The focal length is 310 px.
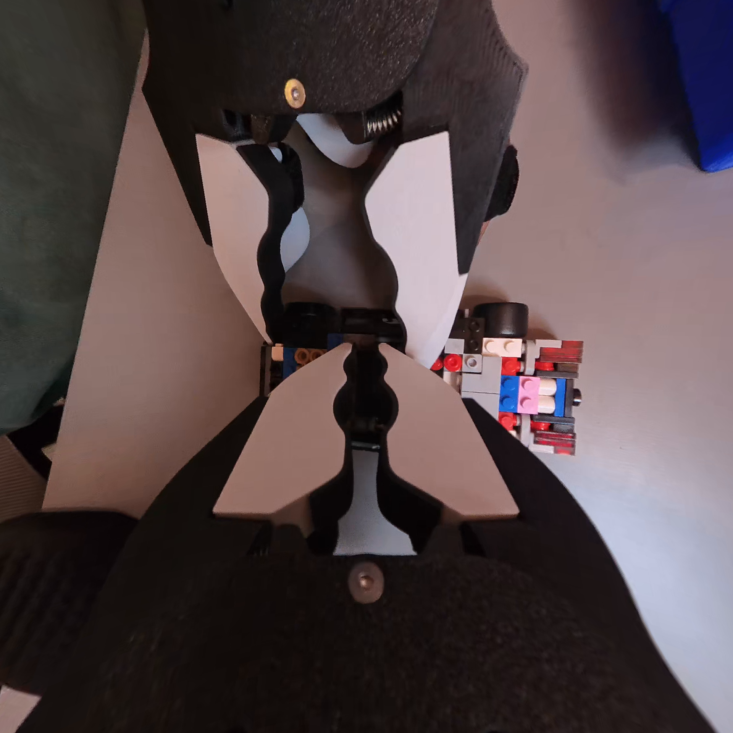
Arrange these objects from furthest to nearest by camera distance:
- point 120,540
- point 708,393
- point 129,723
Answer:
point 120,540
point 708,393
point 129,723

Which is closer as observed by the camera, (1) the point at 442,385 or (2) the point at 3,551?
(1) the point at 442,385

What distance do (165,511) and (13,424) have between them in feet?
0.927

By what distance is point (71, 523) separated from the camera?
0.220m

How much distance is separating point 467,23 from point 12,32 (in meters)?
0.242

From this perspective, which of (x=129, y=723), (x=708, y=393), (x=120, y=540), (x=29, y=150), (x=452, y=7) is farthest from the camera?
(x=120, y=540)

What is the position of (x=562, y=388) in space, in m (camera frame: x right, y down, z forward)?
(0.083, 0.009, 0.131)

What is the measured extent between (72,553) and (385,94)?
1.018 feet

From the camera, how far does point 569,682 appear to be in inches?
1.57

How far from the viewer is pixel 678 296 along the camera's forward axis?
0.136 m

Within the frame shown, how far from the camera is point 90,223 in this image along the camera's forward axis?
21.1 cm

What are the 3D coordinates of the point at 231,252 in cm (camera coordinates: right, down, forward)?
(-5.5, -4.6, 12.5)

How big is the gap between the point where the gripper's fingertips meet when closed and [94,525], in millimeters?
233

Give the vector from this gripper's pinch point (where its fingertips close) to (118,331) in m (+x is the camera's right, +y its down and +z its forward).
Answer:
(-0.176, -0.017, 0.075)

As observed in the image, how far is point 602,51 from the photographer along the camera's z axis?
0.462 ft

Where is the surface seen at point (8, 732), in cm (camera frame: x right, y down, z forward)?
(-30.2, 30.8, 25.9)

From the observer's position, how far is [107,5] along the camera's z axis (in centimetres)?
18.7

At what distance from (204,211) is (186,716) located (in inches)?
5.27

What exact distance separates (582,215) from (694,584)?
0.571 feet

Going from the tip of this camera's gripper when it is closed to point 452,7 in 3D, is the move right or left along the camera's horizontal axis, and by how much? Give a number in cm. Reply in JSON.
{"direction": "right", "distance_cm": 1.9}

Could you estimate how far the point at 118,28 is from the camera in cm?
19.5

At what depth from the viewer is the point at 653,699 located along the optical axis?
4.1 centimetres

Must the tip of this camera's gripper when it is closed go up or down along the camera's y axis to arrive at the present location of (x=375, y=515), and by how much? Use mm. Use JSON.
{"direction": "down", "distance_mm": 93}

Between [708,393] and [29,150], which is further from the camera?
[29,150]

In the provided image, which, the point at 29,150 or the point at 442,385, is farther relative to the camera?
the point at 29,150

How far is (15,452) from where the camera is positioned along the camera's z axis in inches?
12.02

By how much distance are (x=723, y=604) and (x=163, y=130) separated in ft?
0.949
